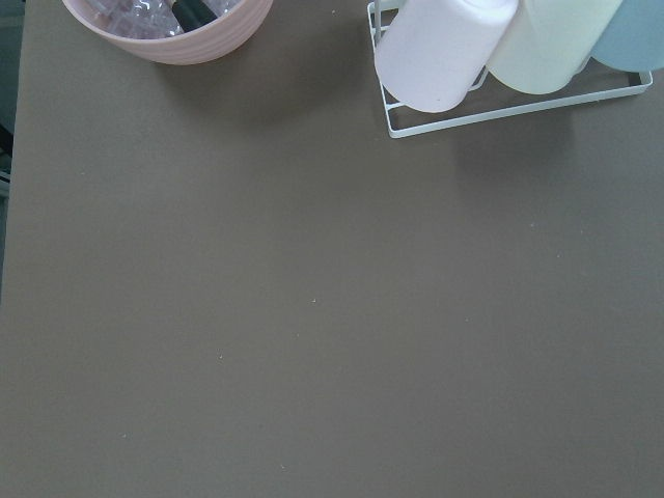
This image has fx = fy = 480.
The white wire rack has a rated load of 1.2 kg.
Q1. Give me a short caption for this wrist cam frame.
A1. Mostly empty tabletop, items along top edge

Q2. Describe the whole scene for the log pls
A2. A grey-brown tabletop fills most of the view and is mostly bare apart from a few tiny specks. At the top left is a pink bowl with clear, shiny plastic-looking contents and a dark cylindrical item. At the top right, a white wire rack holds three pale cylindrical objects, all partly cut off by the frame.

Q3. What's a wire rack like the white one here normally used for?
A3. Holding or organizing items

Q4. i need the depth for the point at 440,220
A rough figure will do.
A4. Around 43 cm

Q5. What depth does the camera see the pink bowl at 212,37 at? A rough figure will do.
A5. Around 39 cm

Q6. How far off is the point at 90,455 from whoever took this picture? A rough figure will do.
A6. Around 42 cm

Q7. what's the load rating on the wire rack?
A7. The white wire rack is rated for 1.2 kg.

